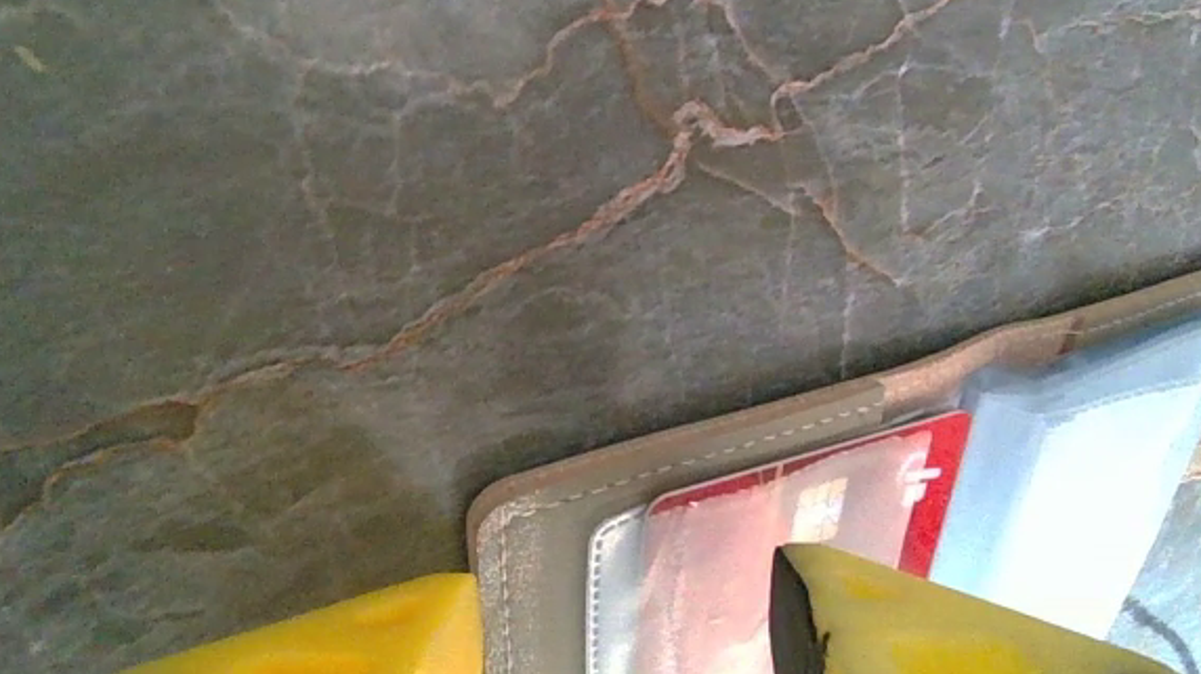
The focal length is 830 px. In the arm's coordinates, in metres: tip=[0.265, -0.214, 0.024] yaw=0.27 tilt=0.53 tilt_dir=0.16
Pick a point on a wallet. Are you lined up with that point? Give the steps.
Wallet: pixel (546, 525)
Where the gripper would land: (587, 536)
Offset right in the picture: about -0.005 m
Offset up in the picture: about 0.004 m
Picture right, in the arm's axes = (cos(yaw), sin(yaw)) = (cos(0.27), sin(0.27)) = (0.964, 0.267)
Picture up, in the arm's axes = (-sin(yaw), cos(yaw)) = (-0.267, 0.964)
Move = offset right * picture right + offset up * picture up = -0.005 * (0.964, 0.267) + 0.004 * (-0.267, 0.964) = (-0.006, 0.003) m
Target = tip + move = (0.265, -0.214) + (-0.006, 0.003) = (0.259, -0.211) m
Length of the move = sqrt((-0.006)^2 + 0.003^2) = 0.007 m
Lined up (within 0.02 m)? 0.007 < 0.02, so yes
